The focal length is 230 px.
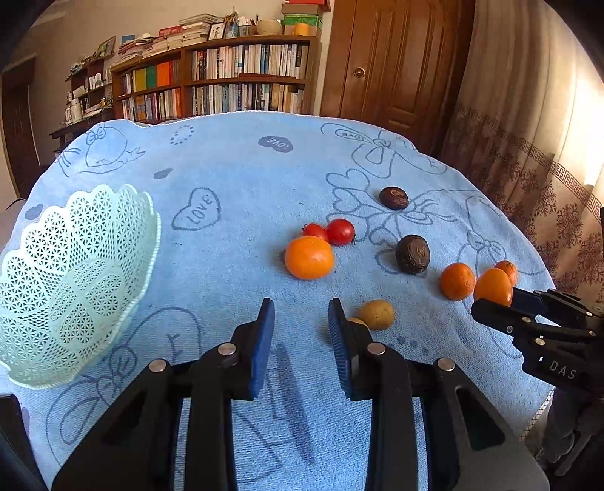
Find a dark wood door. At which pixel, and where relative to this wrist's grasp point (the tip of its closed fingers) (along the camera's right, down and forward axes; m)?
(381, 64), offset (0.490, -1.127, 0.868)

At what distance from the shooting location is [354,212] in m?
0.280

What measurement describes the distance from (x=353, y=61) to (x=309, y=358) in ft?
4.964

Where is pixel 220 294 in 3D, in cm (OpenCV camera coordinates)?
(-6.4, 3.8, 17.8)

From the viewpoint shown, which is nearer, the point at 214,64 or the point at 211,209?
the point at 211,209

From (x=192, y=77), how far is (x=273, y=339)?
164.5cm

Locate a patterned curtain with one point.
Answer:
(535, 159)

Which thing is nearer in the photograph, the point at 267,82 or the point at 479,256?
the point at 479,256

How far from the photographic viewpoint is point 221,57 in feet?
3.262

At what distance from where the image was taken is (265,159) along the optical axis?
0.352m

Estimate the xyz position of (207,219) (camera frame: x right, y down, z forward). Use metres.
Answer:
(-0.102, -0.031, 0.244)

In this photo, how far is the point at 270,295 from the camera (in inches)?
7.23

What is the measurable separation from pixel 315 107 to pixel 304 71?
284 mm

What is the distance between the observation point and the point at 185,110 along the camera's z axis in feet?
4.037

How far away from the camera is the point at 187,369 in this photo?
0.230 ft

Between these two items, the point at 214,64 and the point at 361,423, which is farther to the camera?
the point at 214,64

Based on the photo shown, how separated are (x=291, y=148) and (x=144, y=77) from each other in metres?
1.758

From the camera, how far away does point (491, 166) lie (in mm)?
784

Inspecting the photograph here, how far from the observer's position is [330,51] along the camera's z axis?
3.331 ft
